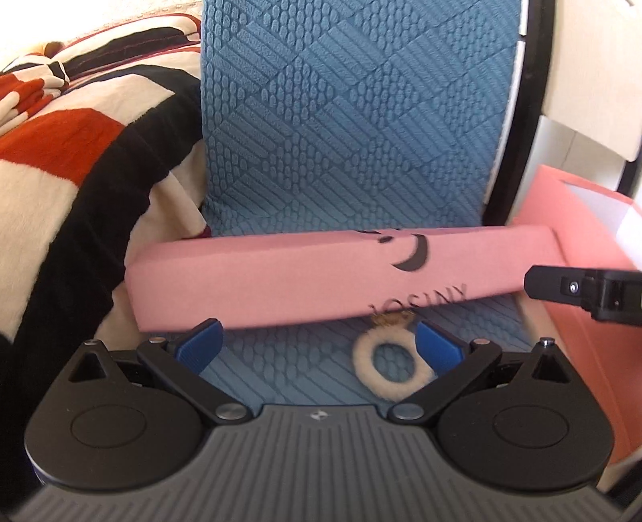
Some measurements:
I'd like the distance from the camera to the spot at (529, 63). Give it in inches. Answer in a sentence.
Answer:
The distance between the lens and the spot at (529, 63) is 10.4 in.
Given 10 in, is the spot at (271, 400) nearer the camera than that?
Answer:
yes
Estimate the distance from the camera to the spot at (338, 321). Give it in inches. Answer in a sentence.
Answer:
The spot at (338, 321) has a depth from the camera of 10.6 in.
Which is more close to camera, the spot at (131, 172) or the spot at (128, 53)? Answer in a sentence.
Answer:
In the depth comparison of the spot at (131, 172) and the spot at (128, 53), the closer one is the spot at (131, 172).
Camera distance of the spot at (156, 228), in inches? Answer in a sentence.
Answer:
Measured from the camera, the spot at (156, 228) is 10.8 in away.
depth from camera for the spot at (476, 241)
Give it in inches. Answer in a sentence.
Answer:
The spot at (476, 241) appears at a camera distance of 10.2 in.
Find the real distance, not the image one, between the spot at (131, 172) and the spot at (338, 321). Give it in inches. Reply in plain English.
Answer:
Straight-line distance, the spot at (131, 172) to the spot at (338, 321): 9.2 in.
